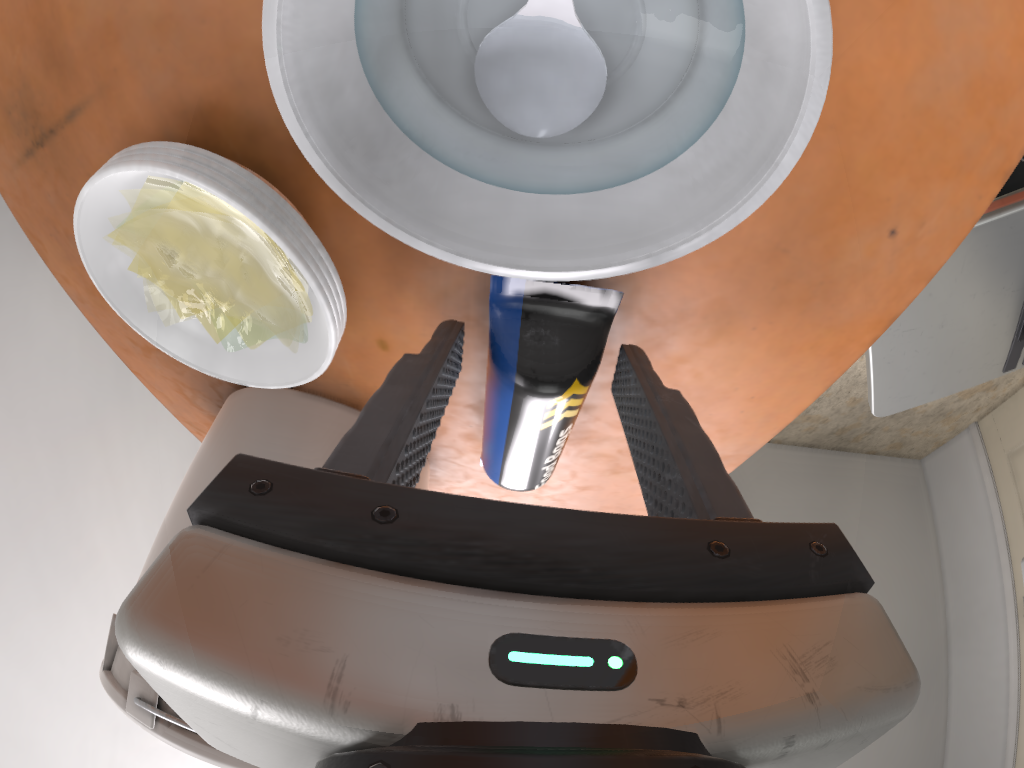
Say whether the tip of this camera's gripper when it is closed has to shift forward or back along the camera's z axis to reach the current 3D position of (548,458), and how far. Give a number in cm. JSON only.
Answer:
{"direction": "forward", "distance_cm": 3.7}

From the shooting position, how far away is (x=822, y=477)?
173.7cm

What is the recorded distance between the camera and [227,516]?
0.063 metres

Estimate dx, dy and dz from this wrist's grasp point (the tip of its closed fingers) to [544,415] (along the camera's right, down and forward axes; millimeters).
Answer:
(1, 26, -10)

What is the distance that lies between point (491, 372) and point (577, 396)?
0.038 m

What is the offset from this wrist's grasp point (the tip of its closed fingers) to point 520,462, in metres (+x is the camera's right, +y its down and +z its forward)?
(-0.008, 0.055, 0.037)

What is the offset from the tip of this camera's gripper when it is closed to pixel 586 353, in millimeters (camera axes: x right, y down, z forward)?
(18, 0, -24)

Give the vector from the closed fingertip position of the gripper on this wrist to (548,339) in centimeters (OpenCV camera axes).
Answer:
(0.2, -0.5, -2.5)

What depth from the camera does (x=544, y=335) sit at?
18.2 centimetres

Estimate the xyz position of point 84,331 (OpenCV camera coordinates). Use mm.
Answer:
(-536, -66, 388)

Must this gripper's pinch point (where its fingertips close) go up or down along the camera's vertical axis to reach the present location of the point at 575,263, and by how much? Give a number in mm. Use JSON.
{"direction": "up", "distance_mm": 19}

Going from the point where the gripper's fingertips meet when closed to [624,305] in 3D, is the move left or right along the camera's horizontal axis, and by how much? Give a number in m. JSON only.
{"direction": "right", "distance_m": 0.040}

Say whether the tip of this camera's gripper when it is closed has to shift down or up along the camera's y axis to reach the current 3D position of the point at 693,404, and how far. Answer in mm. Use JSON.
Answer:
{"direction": "down", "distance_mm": 26}

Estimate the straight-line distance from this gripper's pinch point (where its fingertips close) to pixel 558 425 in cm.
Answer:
3.3

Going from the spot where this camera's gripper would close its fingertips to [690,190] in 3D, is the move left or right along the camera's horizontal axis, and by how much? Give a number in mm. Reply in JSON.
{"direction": "right", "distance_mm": 33}

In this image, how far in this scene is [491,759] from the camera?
32mm

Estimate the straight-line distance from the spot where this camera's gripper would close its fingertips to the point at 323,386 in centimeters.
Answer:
18.0

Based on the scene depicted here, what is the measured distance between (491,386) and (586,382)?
0.044 m

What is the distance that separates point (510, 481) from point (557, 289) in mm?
140

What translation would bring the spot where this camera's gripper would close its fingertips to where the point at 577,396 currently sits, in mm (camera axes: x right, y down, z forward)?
(15, 18, -16)
